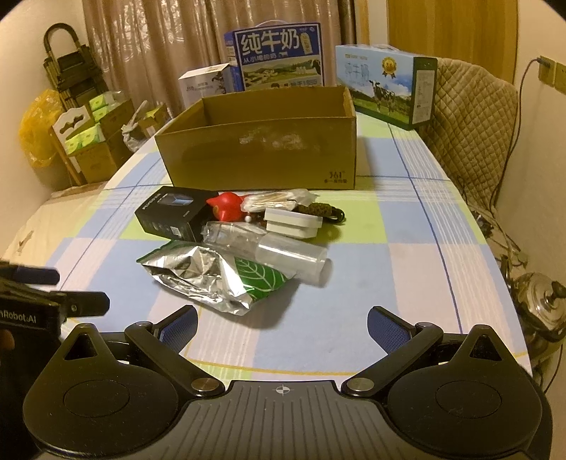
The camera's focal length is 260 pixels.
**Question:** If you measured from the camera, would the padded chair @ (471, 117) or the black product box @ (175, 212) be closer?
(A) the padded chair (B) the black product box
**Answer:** (B) the black product box

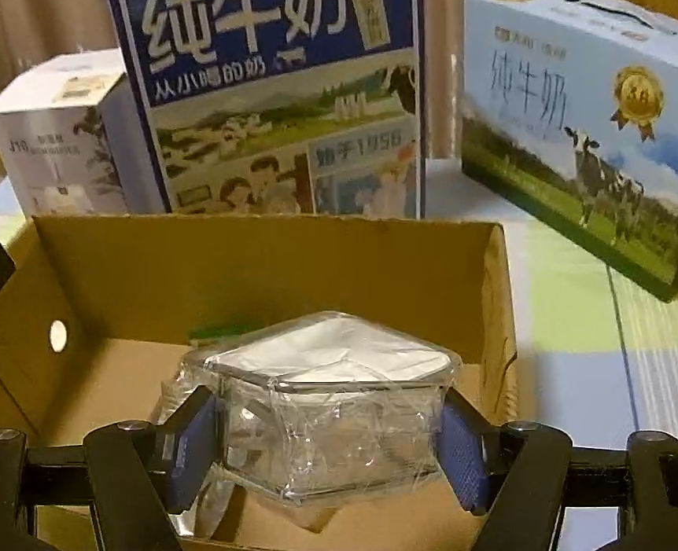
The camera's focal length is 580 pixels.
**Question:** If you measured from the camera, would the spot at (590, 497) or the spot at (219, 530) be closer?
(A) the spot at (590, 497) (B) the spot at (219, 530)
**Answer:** (A) the spot at (590, 497)

